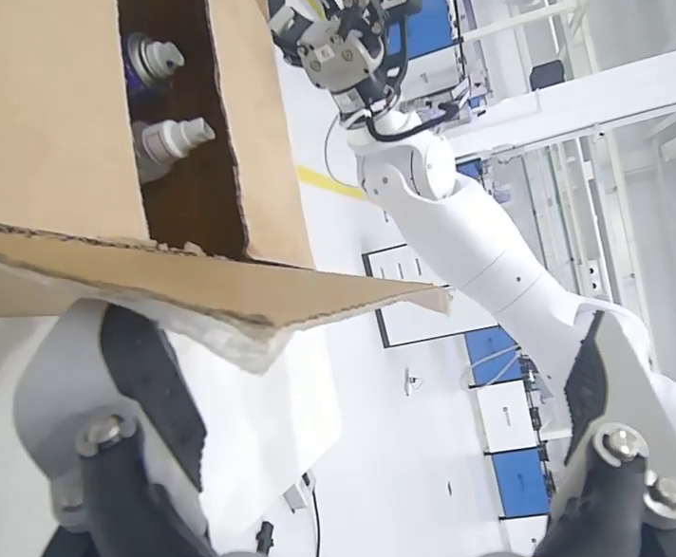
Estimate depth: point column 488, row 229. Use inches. Approximately 19.5 in.
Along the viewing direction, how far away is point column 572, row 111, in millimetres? I'd say 4783 mm.
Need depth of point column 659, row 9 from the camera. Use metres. The camera is 4.898 m from point column 659, row 9.
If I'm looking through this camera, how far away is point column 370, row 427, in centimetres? Roughly 281.9 cm.
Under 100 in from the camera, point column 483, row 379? nope
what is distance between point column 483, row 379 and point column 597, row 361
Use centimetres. Approximately 600.1 cm.
